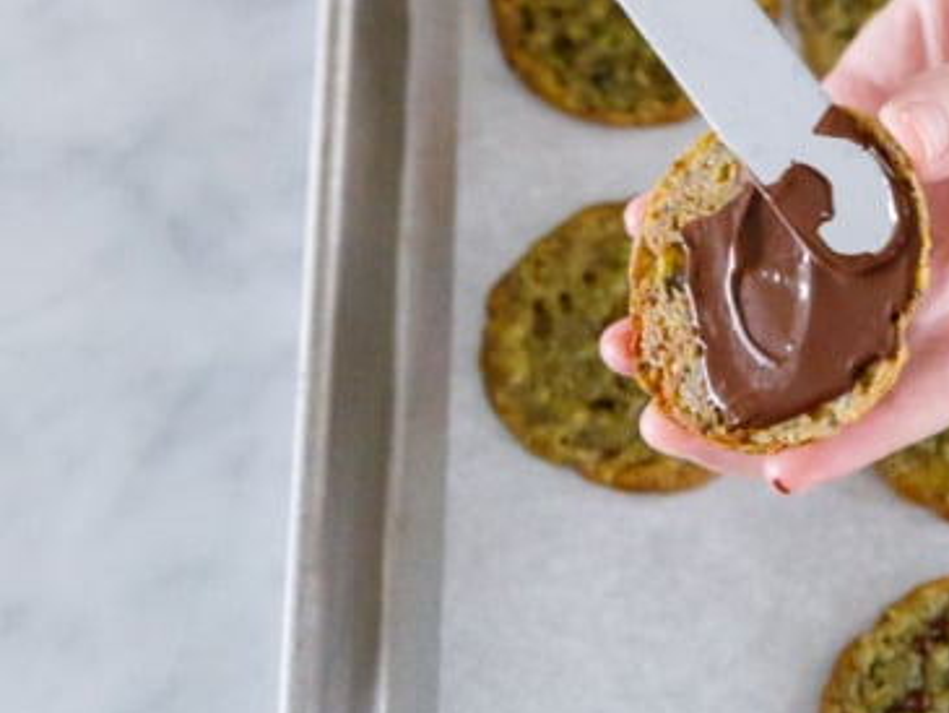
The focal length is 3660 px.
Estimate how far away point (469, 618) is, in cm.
75.0
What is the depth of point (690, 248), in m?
0.661
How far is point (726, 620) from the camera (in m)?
0.748
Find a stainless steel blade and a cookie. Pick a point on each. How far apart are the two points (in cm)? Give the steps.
Stainless steel blade: pixel (685, 1), depth: about 65.1 cm
Cookie: pixel (768, 300), depth: about 65.1 cm
Difference across the image: about 5.5 cm
Depth difference = 65.1 - 65.1 = 0.0 cm
Total distance = sqrt(difference across the image^2 + depth difference^2) = sqrt(5.5^2 + 0.0^2) = 5.5 cm
